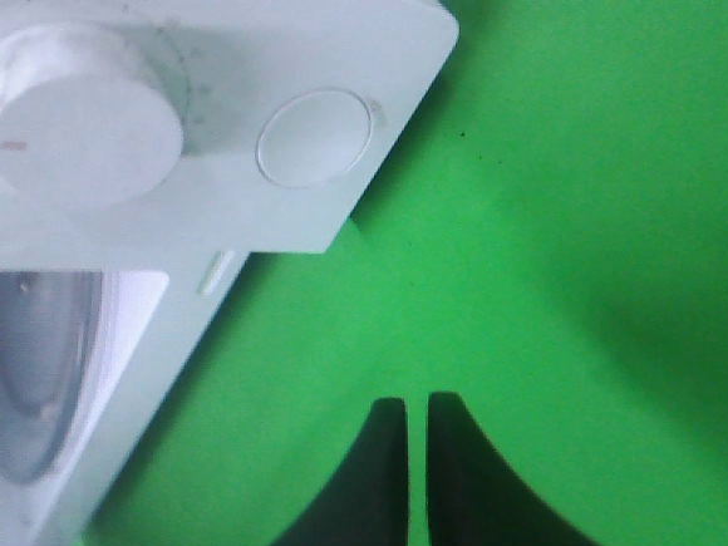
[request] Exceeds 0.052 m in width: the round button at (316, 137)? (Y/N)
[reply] N
